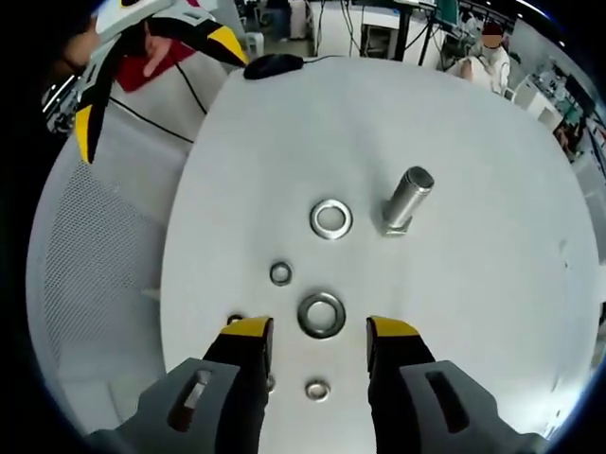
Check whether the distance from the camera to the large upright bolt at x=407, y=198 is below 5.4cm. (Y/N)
N
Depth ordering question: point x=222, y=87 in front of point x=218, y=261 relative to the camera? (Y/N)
N
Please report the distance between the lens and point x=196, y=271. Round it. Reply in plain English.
It's 16cm away.
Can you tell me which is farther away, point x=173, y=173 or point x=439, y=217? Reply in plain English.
Point x=173, y=173 is further away.
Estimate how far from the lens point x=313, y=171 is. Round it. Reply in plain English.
19cm or so.
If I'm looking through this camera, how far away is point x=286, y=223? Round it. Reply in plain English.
Approximately 17cm.
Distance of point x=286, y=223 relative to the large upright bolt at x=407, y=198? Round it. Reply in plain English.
About 10cm, straight-line.
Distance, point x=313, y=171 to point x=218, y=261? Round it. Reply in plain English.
Close to 12cm.
